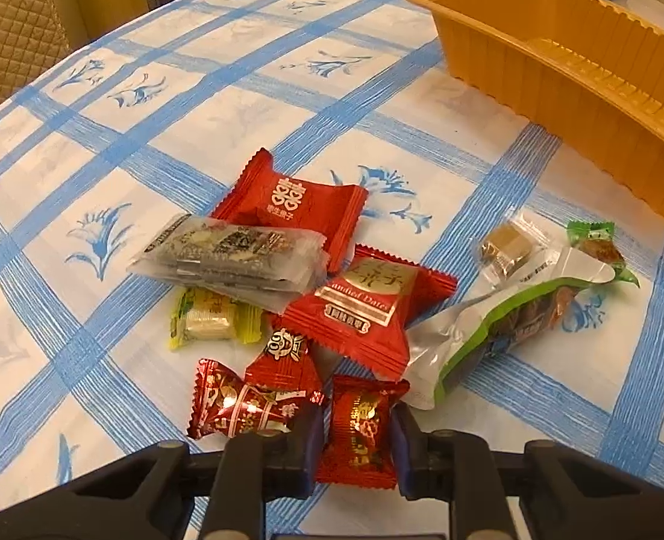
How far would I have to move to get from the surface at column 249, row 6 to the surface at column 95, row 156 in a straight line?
278 mm
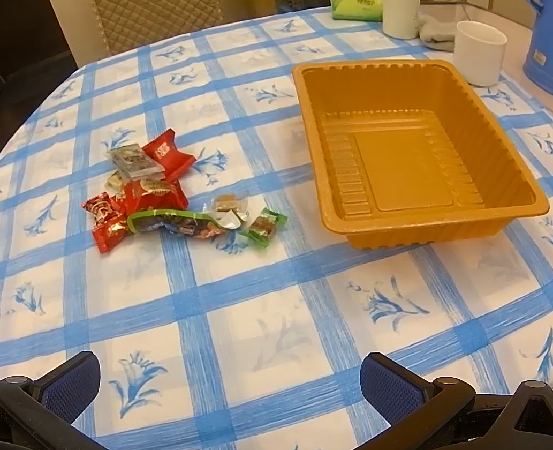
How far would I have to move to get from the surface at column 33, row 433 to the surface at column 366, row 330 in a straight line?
292 mm
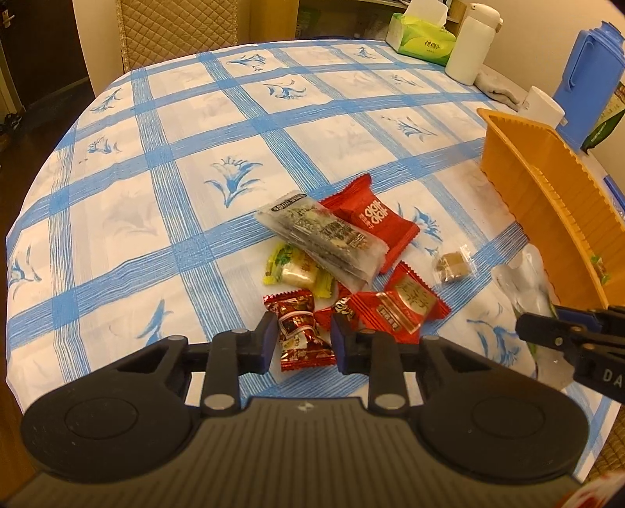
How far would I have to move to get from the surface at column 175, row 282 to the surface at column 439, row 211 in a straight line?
228 mm
